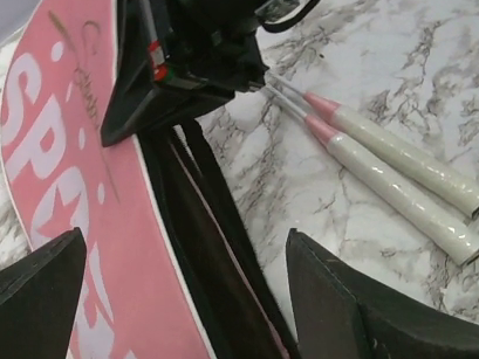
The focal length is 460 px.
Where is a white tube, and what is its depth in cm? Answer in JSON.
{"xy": [463, 244], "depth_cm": 36.9}
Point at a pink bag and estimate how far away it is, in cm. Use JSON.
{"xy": [184, 350], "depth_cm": 24.3}
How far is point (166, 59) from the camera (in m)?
0.217
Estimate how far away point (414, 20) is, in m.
0.572
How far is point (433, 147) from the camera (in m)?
0.456
